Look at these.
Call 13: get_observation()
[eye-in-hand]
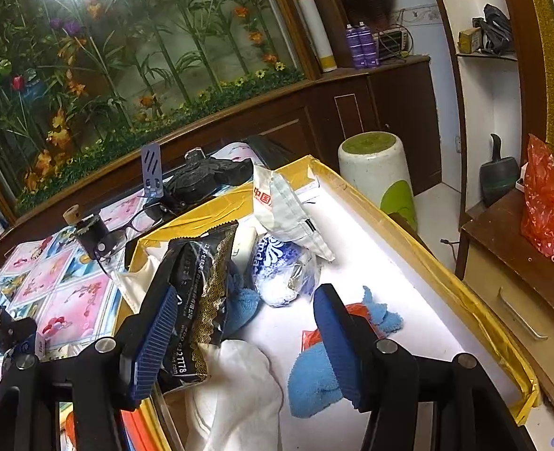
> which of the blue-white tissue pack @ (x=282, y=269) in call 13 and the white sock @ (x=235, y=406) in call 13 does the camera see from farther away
The blue-white tissue pack.
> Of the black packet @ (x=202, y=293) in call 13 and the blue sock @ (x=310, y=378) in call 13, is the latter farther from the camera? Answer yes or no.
No.
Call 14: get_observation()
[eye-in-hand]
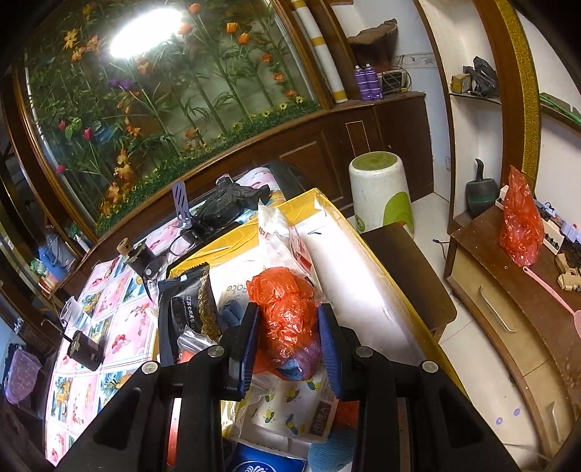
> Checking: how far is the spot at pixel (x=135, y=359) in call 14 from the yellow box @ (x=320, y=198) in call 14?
Roughly 34.3 centimeters.
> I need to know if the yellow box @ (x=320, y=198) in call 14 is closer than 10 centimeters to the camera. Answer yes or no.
No.
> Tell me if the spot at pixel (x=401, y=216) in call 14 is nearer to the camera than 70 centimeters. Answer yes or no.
No.
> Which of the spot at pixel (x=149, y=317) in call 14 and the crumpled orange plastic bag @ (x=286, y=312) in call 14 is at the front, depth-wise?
The crumpled orange plastic bag @ (x=286, y=312) in call 14.
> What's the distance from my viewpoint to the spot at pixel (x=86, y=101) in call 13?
Roughly 106.1 centimeters.
